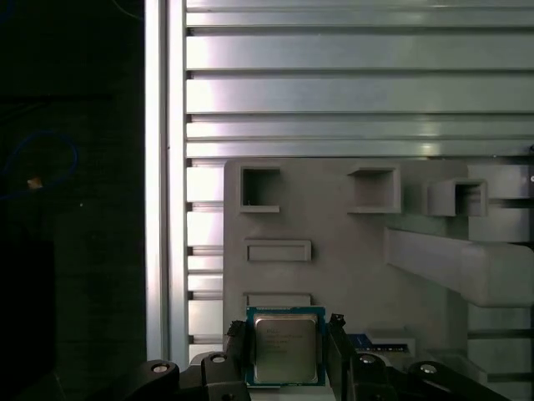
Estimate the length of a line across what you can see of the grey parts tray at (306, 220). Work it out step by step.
True span ≈ 13.8 cm
Edges: (344, 315), (347, 159)
Span in the image = √((347 − 344)² + (315 − 159)²) = 156 px
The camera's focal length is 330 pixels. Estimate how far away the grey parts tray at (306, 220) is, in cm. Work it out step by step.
Distance from the camera = focal length × true span / span in the image = 330 × 13.8 / 156 = 29.2 cm
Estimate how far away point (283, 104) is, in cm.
30.1
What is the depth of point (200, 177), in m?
0.300
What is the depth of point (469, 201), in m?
0.268
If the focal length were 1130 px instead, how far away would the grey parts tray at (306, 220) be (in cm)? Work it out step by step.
Distance from the camera = focal length × true span / span in the image = 1130 × 13.8 / 156 = 100.0 cm
